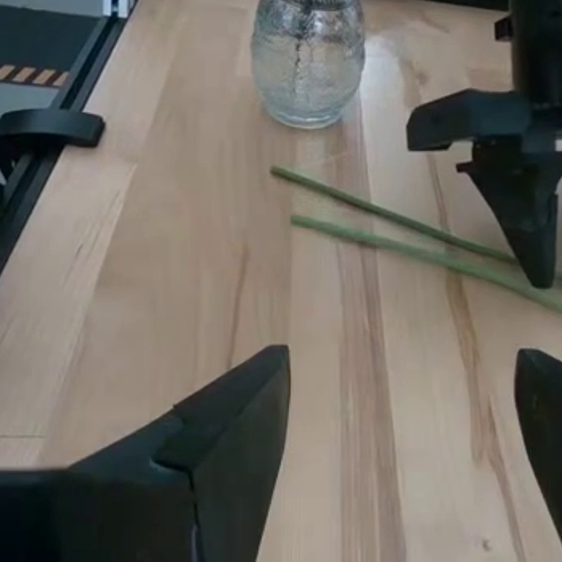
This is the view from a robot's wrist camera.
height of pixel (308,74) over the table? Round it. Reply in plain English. Relative to the table, the height of pixel (308,74) is 2 inches.
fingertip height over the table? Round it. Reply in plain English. To bring its tips level with the table, the hand must descend 5 inches.
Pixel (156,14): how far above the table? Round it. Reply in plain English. Relative to the table, the height of pixel (156,14) is 0 inches.
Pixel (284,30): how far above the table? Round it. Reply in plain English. Relative to the table, the height of pixel (284,30) is 3 inches.
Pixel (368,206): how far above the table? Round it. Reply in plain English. Pixel (368,206) is 0 inches above the table.
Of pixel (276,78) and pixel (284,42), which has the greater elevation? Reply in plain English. Of pixel (276,78) and pixel (284,42), pixel (284,42) is higher.
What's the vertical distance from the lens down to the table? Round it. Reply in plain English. The lens's height over the table is 8 inches.
